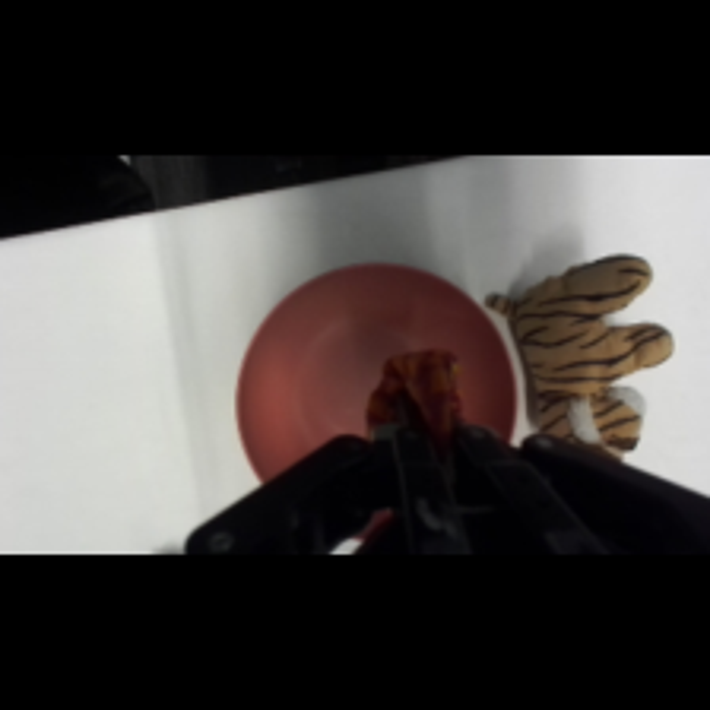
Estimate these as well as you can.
Point to the striped plush.
=> [584, 347]
How much is the distance from the point at [603, 477] to the pink bowl @ [318, 397] (inches)? Roughly is fine. Don't use digits.
=> eight inches
